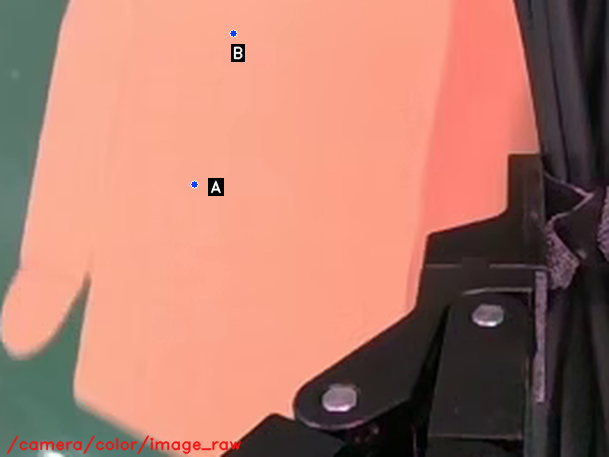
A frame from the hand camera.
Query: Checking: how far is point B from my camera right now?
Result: 39.2 centimeters.
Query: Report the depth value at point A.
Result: 41.0 centimeters.
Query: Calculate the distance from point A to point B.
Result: 6.2 centimeters.
